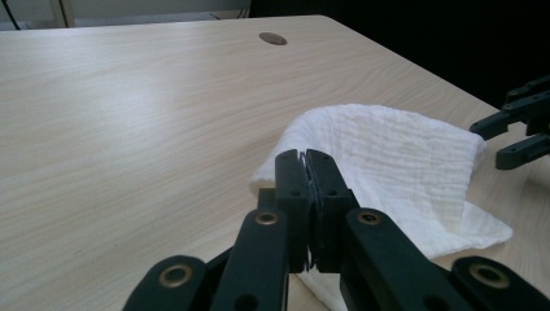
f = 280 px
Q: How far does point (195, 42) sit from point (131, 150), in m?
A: 0.232
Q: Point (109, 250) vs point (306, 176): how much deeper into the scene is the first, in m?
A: 0.079
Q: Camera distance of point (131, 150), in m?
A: 0.231
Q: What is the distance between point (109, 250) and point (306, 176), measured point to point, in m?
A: 0.147
